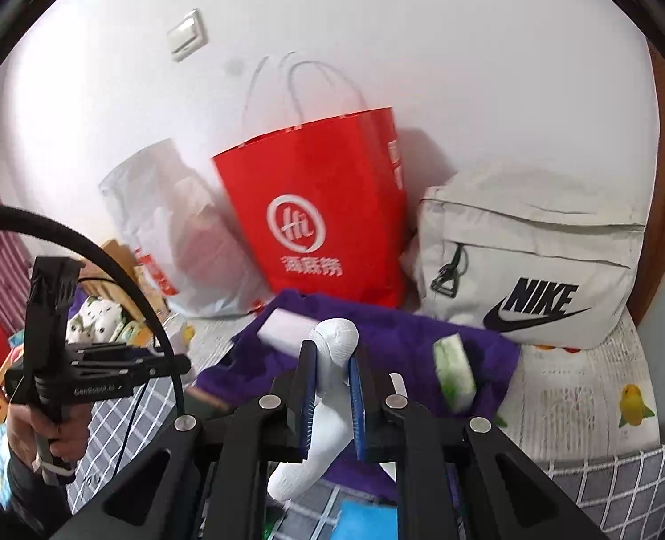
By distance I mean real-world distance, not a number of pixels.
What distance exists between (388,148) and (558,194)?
0.221 m

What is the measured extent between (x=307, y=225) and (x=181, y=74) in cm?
41.0

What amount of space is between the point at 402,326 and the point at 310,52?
1.334 ft

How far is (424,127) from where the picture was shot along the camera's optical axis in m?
0.328

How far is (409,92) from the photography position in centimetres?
30.4

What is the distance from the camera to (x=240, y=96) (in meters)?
0.374

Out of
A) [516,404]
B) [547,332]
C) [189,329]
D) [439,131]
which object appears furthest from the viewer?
[189,329]

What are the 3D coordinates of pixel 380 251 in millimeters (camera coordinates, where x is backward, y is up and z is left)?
(-316, 22, -56)

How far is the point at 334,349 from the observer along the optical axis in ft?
0.357

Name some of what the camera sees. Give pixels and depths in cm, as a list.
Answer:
- pale canvas bag (532,261): 23.9 cm
- white sock (322,416): 11.6 cm
- green-printed packet (453,371): 23.3 cm

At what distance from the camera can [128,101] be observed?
0.425 m

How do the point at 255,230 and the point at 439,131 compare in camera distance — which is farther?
the point at 255,230

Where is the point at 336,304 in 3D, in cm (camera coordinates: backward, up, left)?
(-38.7, -4.8, -0.6)

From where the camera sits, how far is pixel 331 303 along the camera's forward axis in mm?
390

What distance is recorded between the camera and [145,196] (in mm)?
328

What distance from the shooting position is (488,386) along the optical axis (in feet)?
0.732

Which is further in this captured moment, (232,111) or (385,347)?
(232,111)

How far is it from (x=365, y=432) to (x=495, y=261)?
263 mm
